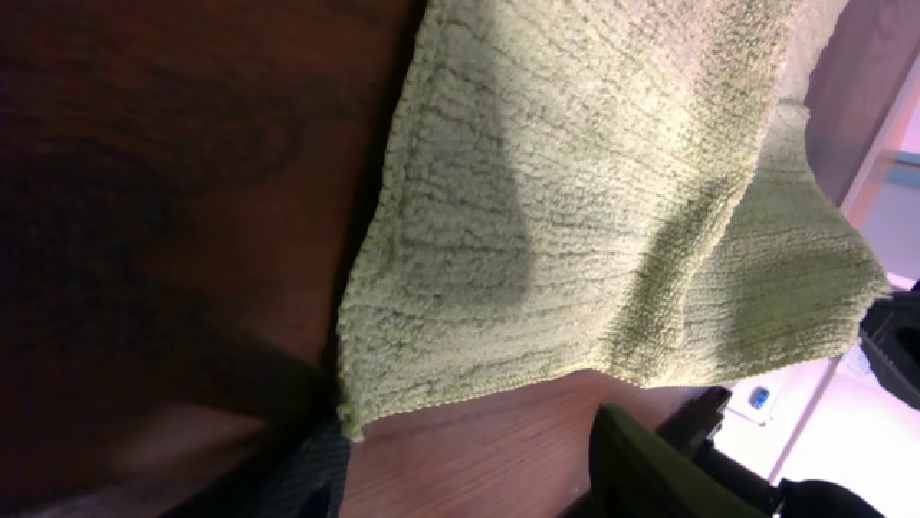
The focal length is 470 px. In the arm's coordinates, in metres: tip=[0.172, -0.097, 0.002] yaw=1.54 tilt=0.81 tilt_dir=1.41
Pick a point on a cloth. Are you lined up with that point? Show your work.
Cloth: pixel (595, 115)
Where the gripper would land, going straight down: (406, 383)
Error right in the image ≈ 0.066 m
Error up in the image ≈ 0.047 m
Image right, in the arm's axes = (cos(yaw), sin(yaw)) = (cos(1.54), sin(1.54)) = (0.031, 1.000)
Image up, in the arm's axes = (-sin(yaw), cos(yaw)) = (-1.000, 0.031)
Move = error right × image right + error up × image up = 0.066 × (0.031, 1.000) + 0.047 × (-1.000, 0.031) = (-0.045, 0.067) m
Goal = tip + move = (0.172, -0.097) + (-0.045, 0.067) = (0.127, -0.030) m
Length of the move = √((-0.045)² + 0.067²) = 0.081 m
Lined up (within 0.02 m)? 0.081 ≥ 0.02, so no
